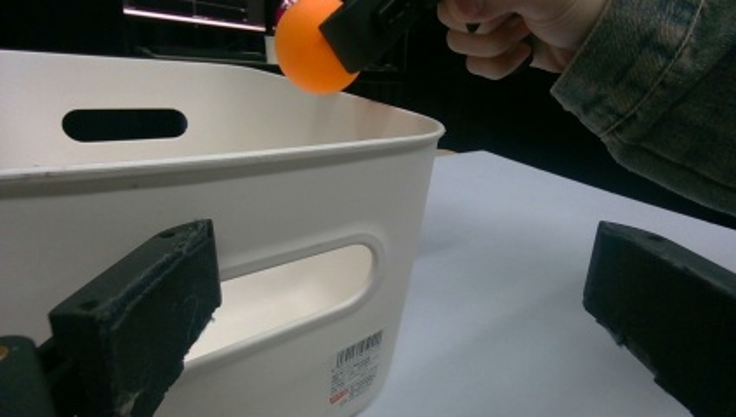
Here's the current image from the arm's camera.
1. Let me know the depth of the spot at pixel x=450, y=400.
21.4cm
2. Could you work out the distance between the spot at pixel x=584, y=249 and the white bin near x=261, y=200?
40.3cm
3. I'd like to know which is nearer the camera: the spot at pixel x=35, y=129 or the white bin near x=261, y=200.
the white bin near x=261, y=200
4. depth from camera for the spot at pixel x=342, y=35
14.5cm
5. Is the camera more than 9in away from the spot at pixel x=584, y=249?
yes
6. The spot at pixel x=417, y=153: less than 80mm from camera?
no
